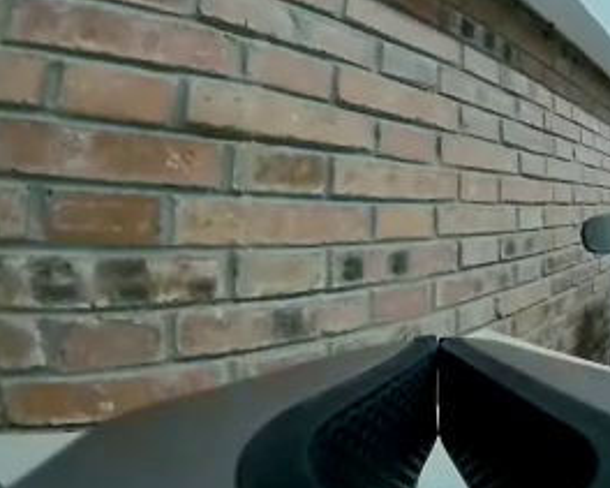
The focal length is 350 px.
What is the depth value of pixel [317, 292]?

45.4 centimeters

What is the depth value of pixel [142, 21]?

32.5 centimeters

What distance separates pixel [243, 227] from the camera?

40.5 centimeters

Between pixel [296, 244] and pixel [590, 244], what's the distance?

31.9 centimeters

